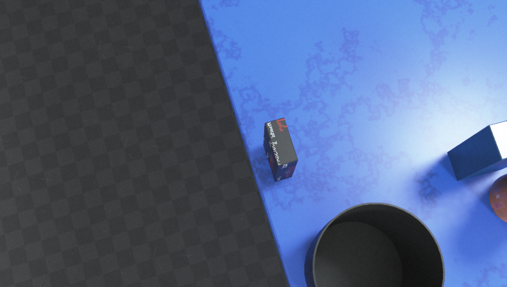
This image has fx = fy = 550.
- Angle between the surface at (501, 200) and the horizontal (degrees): 90 degrees
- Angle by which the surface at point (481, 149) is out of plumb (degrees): 0 degrees
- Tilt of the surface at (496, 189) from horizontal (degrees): 90 degrees
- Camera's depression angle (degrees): 76 degrees
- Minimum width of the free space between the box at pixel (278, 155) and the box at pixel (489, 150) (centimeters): 17 cm
